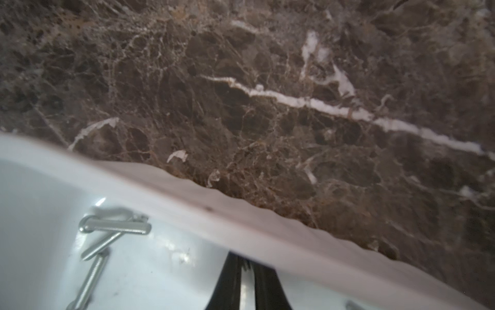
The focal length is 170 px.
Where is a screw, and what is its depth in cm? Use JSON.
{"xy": [90, 224], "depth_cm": 9.7}
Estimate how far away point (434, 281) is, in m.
0.104
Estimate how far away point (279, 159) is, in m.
0.106
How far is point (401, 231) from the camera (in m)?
0.105
